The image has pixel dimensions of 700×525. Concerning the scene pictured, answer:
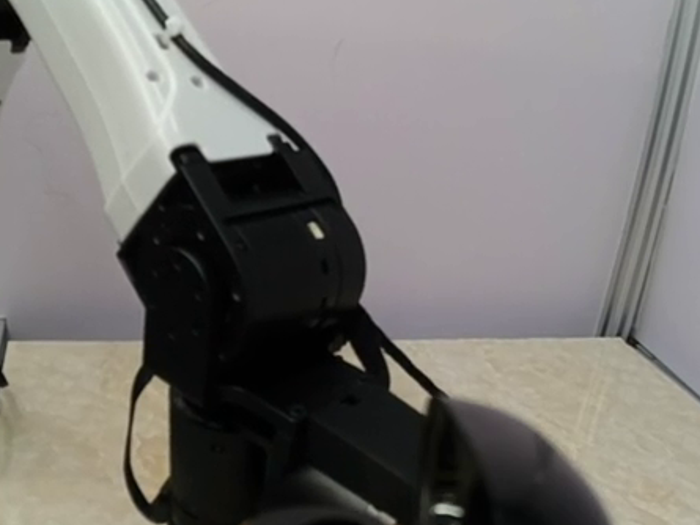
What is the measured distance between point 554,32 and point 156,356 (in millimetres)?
694

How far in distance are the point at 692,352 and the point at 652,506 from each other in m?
0.32

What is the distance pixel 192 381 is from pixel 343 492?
66 mm

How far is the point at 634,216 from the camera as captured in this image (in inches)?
37.83

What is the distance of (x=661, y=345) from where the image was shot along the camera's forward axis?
0.95 meters

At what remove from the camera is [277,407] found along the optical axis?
0.904 feet

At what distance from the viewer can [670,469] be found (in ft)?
2.26

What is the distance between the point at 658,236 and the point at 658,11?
0.27 metres

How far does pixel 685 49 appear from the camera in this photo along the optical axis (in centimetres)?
88.5

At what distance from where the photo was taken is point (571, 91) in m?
0.88

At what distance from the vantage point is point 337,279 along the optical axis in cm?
29.8

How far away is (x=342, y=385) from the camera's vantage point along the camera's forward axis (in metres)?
0.30

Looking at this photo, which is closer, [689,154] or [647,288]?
[689,154]

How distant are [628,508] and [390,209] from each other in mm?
401

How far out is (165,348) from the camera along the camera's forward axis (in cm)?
28.5

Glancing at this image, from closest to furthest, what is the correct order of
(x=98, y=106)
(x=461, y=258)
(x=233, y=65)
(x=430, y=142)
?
(x=98, y=106)
(x=233, y=65)
(x=430, y=142)
(x=461, y=258)

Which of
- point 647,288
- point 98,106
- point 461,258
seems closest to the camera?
point 98,106

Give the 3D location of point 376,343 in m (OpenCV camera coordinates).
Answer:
(0.011, 0.033, 0.328)

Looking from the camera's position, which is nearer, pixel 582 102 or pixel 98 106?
pixel 98 106

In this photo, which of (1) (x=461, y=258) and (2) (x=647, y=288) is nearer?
(1) (x=461, y=258)

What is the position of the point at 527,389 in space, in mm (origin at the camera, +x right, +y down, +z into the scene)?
(181, 128, 804)

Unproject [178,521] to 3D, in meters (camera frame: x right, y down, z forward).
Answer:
(-0.072, 0.110, 0.326)

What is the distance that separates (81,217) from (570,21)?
1.839ft
